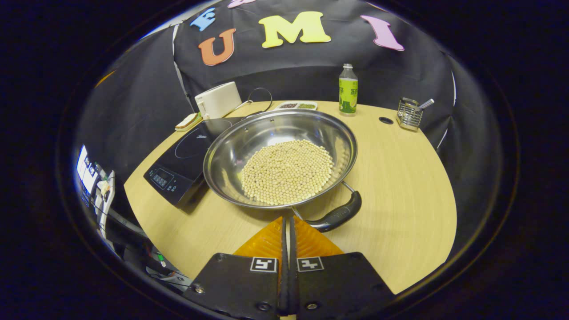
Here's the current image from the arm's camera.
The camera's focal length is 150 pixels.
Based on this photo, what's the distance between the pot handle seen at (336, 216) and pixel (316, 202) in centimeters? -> 8.9 cm.
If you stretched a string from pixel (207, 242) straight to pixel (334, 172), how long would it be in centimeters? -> 26.7 cm.
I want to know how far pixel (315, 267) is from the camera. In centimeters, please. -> 5.9 cm.
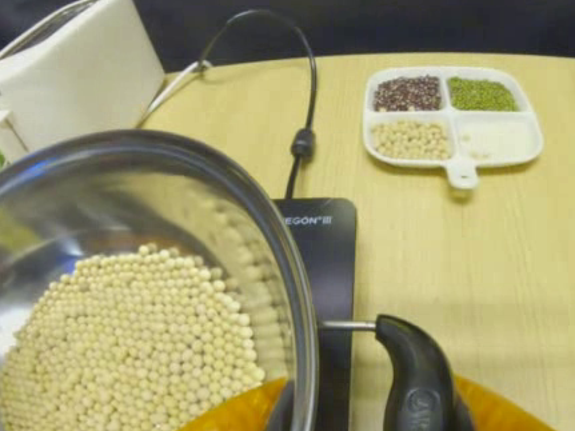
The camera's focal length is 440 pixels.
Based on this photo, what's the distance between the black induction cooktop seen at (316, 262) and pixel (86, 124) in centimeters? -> 27.2 cm.
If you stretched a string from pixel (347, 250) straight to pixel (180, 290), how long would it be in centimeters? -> 9.9 cm.
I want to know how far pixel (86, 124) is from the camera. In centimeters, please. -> 36.7 cm.
